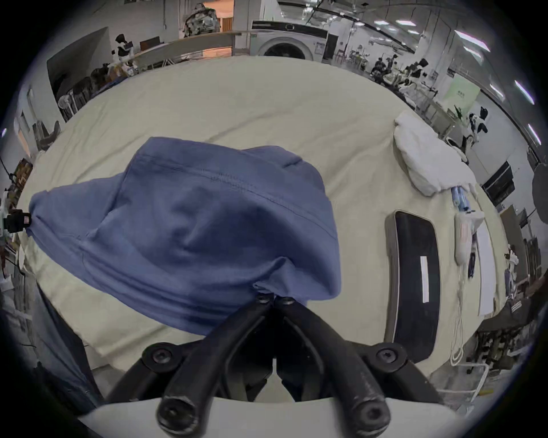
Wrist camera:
The camera is separated from the spot at <360, 233> by 0.137 m.
The depth of the spot at <379, 157> is 0.188 m.
The camera sees the spot at <318, 127> at a depth of 0.202 m.
